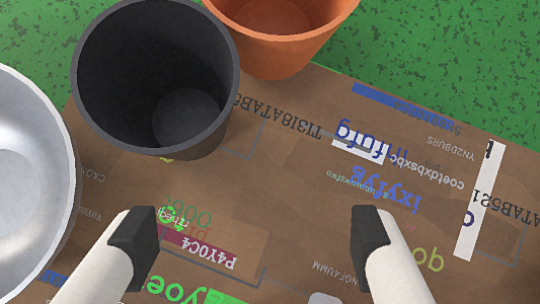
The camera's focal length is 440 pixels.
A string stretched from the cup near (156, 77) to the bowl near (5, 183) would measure 12 cm.
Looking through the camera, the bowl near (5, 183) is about 28 cm away.
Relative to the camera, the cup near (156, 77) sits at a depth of 27 cm.
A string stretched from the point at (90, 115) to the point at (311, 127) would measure 15 cm.
